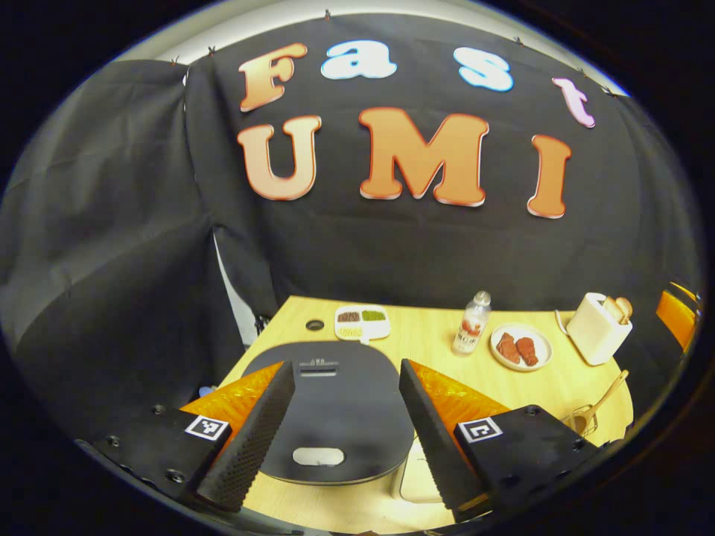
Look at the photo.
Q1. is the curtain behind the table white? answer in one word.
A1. no

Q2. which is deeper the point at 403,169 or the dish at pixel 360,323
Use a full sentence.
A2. From the camera's viewpoint, the farther of the point at 403,169 and the dish at pixel 360,323 is the dish at pixel 360,323.

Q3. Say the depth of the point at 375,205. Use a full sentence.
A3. The picture puts the point at 375,205 at a depth of 0.665 metres.

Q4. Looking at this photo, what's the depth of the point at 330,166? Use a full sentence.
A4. The estimated depth of the point at 330,166 from the camera is 0.644 metres.

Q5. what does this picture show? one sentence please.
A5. it shows a gripper's view of a wooden table with food and kitchen items on it, in front of a black curtain with colorful letters.

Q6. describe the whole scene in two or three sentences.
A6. a two-fingered gripper with orange and black fingers reaches toward a light wooden table, seen through a fisheye lens. on the table are a dark rounded flat-topped appliance, a divided tray of food, a clear bottle, a plate with reddish-brown food and a white holder with wooden utensils. behind it hangs a black curtain with big letters spelling "fast umi".

